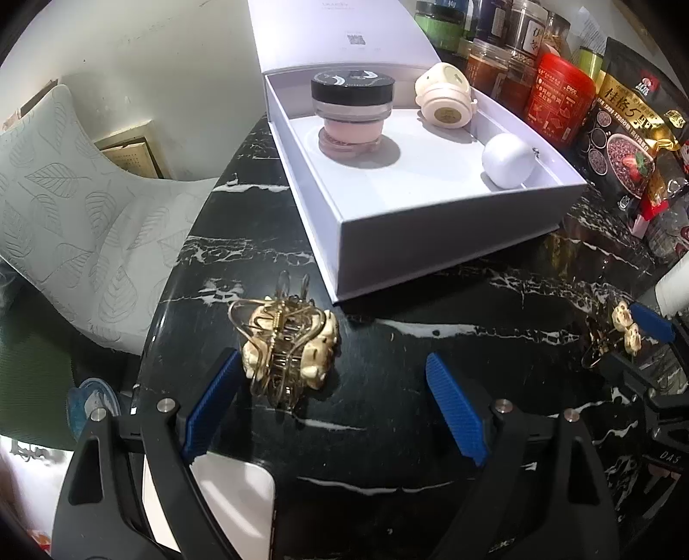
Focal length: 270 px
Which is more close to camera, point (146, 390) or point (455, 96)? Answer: point (146, 390)
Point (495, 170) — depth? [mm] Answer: 180
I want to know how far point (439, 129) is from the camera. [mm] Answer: 250
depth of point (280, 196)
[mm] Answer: 187
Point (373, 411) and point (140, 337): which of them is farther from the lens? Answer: point (140, 337)
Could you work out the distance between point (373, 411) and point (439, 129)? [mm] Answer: 285
